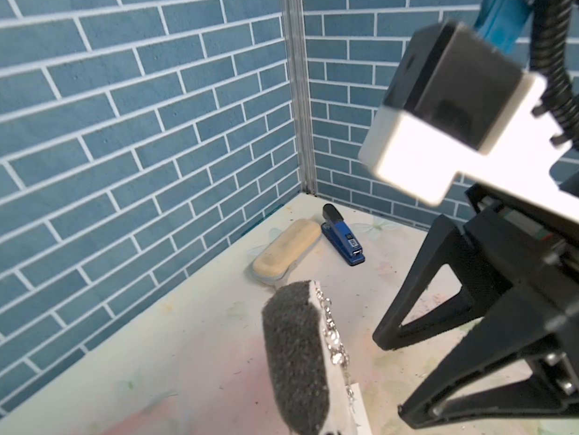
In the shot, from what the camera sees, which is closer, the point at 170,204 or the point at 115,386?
the point at 115,386

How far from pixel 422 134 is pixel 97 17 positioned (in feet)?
1.848

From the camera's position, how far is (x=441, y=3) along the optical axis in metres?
0.563

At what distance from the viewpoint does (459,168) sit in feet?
0.310

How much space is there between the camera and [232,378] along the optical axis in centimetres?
46.7

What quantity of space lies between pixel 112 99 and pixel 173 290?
1.071ft

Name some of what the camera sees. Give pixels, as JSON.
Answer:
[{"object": "foam insert", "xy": [296, 359]}]

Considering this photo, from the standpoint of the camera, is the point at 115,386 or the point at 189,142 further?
the point at 189,142

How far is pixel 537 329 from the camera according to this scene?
0.099 m

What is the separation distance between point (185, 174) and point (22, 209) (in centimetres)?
25.0

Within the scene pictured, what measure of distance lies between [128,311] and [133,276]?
0.066 metres

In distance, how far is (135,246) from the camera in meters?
0.612

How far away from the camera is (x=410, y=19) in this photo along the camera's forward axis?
60.8 centimetres

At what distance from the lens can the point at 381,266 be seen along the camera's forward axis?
24.14 inches

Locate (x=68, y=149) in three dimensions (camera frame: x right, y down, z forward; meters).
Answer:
(-0.316, -0.088, 0.510)

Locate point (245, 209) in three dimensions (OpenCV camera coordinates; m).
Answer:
(-0.107, -0.013, 0.805)

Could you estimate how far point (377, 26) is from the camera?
2.136 feet

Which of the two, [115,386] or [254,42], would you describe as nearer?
[115,386]
